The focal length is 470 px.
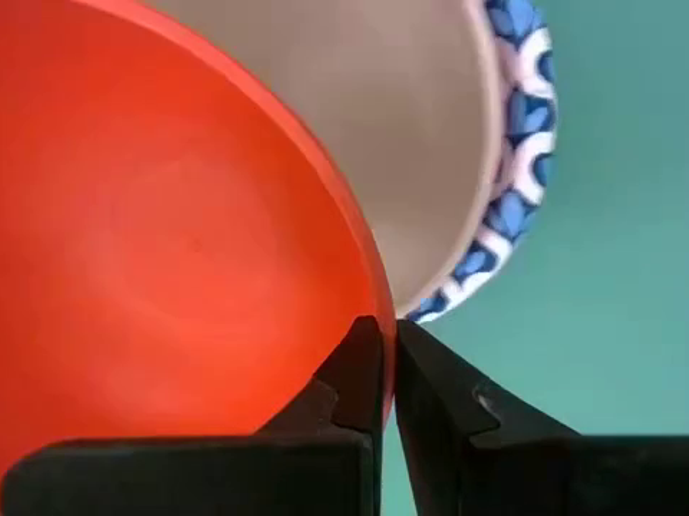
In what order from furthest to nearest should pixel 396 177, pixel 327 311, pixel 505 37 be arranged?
pixel 396 177 > pixel 505 37 > pixel 327 311

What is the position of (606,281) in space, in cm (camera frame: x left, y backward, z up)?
(-12.9, -22.8, -1.2)

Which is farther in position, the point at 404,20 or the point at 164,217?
the point at 404,20

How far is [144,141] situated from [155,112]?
11 mm

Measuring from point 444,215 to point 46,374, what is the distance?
16.0 cm

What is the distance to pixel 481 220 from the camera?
194 mm

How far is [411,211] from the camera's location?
214 millimetres

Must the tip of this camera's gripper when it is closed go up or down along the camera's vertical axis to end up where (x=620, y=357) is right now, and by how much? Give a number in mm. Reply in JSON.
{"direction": "down", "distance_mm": 30}

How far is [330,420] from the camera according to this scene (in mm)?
62

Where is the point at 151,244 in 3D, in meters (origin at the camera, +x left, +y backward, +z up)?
(0.061, -0.147, 0.004)

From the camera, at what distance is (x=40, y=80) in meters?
0.120

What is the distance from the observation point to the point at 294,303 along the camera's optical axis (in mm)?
139

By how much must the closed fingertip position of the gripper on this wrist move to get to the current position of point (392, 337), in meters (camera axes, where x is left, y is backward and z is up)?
(0.000, 0.014, 0.004)

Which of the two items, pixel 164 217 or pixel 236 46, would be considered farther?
pixel 236 46

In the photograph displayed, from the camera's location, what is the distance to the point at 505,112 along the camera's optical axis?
7.29 inches

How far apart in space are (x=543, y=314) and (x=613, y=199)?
0.066 metres

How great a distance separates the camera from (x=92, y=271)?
149 mm

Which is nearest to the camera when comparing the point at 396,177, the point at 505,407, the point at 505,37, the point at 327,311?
the point at 505,407

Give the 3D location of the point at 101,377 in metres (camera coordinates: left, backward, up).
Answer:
(0.078, -0.147, -0.038)

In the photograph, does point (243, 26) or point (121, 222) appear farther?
point (243, 26)

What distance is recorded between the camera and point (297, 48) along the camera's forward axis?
0.218m

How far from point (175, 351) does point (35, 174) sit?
0.068 meters

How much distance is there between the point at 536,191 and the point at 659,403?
136 mm

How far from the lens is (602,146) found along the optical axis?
0.220 meters

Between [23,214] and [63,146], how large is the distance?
2.6cm

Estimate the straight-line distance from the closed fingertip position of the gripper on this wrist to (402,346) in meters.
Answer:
0.020

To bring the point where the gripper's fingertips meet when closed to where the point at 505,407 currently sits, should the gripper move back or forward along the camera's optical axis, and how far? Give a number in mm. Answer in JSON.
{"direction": "back", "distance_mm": 44}
